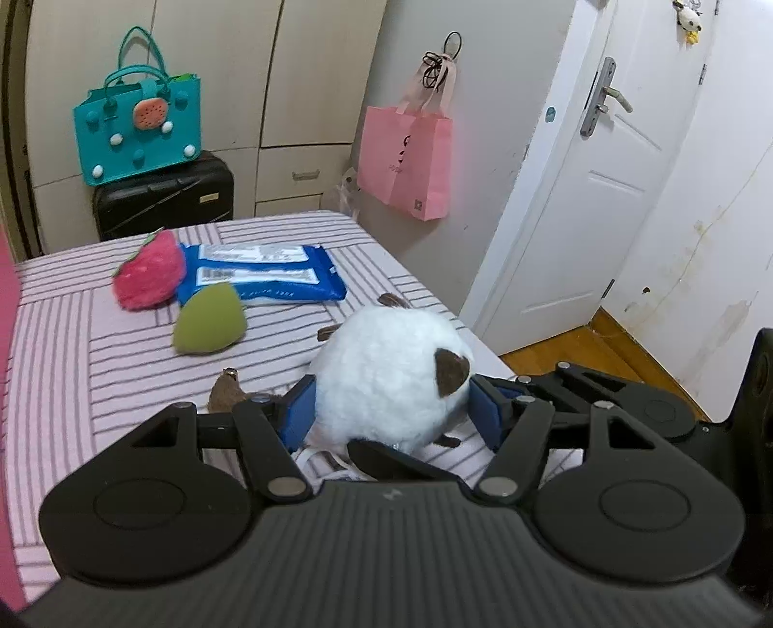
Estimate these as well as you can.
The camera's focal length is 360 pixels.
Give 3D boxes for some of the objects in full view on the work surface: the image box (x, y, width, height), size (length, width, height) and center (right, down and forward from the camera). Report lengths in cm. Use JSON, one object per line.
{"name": "green plush toy", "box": [172, 283, 75, 72], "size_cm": [4.6, 2.8, 3.6], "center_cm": [-11.2, 1.0, 20.6]}

